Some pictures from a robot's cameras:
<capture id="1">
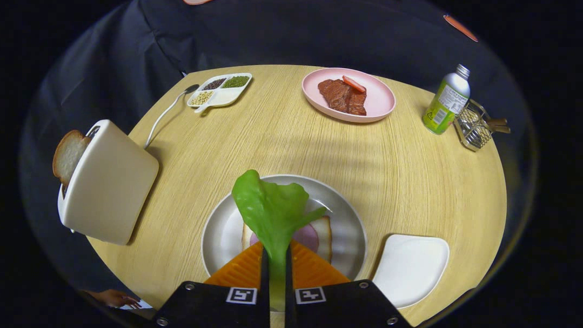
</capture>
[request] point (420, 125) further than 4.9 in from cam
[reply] Yes
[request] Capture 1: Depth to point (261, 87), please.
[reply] 16.1 in
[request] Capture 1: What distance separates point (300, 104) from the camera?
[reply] 14.0 in
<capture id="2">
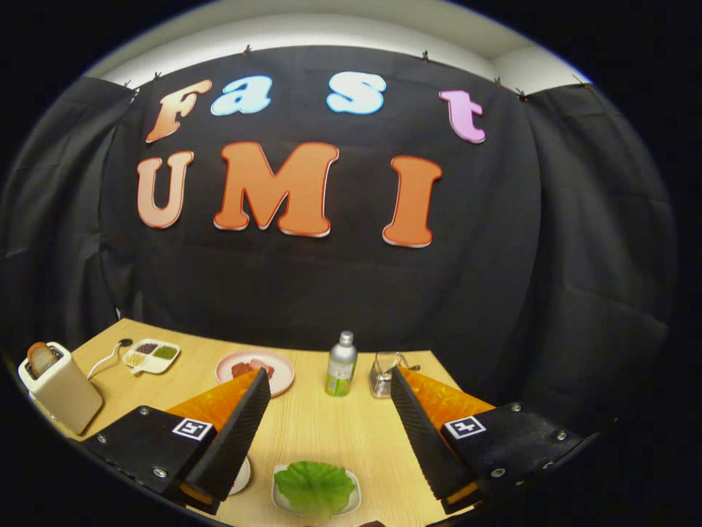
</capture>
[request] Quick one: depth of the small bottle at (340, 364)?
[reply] 17.6 in
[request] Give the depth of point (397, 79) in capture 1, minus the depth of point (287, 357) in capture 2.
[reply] -6.2 in
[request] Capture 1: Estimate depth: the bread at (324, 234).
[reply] 8.1 in
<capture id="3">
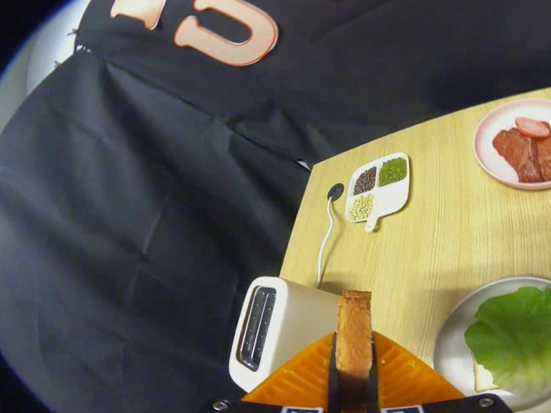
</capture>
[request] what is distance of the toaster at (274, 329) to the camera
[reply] 12.9 in
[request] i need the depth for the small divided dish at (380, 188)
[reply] 20.5 in
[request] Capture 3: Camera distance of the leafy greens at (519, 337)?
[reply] 6.8 in
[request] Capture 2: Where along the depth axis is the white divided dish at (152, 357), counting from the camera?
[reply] 17.0 in
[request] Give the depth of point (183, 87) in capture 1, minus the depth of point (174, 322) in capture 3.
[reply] -13.4 in
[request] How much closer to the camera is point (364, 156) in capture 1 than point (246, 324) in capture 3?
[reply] 4.9 in
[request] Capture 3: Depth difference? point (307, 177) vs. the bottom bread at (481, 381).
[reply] 36.8 in
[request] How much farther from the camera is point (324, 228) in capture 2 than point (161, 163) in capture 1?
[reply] 15.2 in
